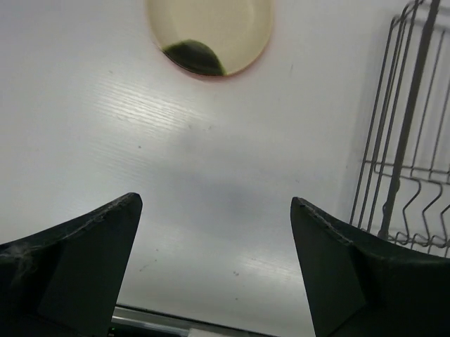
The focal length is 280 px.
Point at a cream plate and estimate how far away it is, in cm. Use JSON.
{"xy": [214, 38], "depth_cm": 35.0}
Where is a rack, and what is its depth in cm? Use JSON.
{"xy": [402, 194], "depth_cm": 41.6}
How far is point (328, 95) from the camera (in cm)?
37.9
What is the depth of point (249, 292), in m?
0.406
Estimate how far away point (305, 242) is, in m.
0.120
